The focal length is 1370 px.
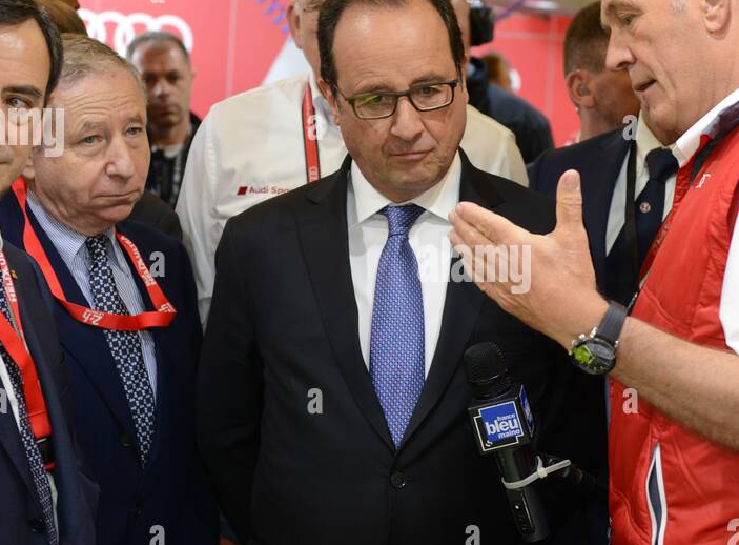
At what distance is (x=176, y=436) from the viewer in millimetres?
2475

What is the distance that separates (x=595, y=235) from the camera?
2682 millimetres

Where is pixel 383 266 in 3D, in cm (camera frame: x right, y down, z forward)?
(2, -1, 224)

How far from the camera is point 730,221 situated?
5.54 feet

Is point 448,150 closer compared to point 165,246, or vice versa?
point 448,150

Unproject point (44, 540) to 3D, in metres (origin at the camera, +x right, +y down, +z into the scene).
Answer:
(-0.46, 0.38, 1.97)

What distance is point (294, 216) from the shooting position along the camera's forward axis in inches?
91.3

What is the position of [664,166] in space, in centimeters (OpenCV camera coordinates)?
(55, -20, 251)

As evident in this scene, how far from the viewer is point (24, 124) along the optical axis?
1979 mm

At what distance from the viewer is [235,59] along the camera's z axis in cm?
645

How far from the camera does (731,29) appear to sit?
6.01 feet

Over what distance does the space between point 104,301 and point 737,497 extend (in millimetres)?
1238

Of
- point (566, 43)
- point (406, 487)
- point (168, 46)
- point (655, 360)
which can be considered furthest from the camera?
point (168, 46)

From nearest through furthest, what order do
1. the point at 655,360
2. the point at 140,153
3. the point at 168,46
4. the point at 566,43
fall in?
the point at 655,360, the point at 140,153, the point at 566,43, the point at 168,46

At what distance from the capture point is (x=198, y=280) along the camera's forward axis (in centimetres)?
302

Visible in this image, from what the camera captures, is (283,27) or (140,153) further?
(283,27)

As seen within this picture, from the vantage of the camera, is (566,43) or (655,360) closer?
(655,360)

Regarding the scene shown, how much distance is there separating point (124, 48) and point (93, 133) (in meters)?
3.66

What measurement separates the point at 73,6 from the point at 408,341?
1.56m

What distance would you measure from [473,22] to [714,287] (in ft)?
9.30

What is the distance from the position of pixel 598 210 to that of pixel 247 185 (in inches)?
30.3

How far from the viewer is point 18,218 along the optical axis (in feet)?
8.05

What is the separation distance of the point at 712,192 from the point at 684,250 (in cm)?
9
